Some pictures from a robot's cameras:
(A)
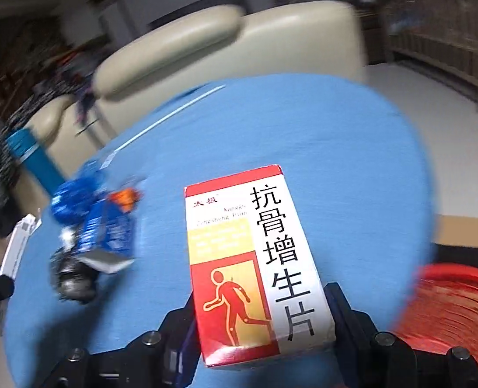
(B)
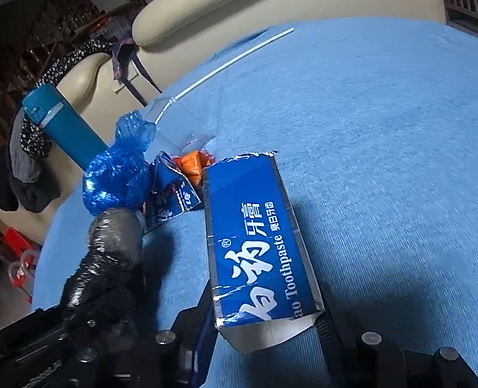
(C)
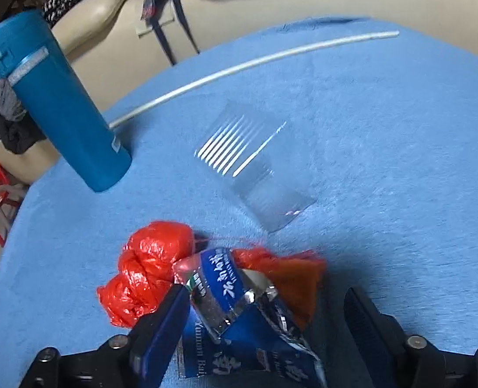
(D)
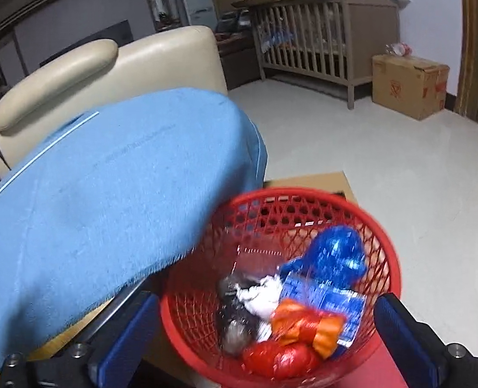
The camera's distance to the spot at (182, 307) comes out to 266 mm.
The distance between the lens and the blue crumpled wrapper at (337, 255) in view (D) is 252 mm.
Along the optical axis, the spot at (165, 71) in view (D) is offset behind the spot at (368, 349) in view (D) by 701 mm.
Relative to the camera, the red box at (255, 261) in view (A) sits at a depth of 90 mm.
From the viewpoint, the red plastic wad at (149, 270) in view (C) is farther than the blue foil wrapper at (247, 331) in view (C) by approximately 36 mm.
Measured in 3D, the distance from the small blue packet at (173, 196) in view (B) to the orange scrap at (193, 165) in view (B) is 41 mm.
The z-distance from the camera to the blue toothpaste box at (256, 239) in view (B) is 107 mm.
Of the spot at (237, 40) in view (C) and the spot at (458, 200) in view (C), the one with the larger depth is the spot at (237, 40) in view (C).
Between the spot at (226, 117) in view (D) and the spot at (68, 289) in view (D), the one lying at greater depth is the spot at (226, 117) in view (D).
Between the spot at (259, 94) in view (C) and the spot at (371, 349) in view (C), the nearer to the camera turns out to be the spot at (371, 349) in view (C).
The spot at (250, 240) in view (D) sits 361 mm from the camera.
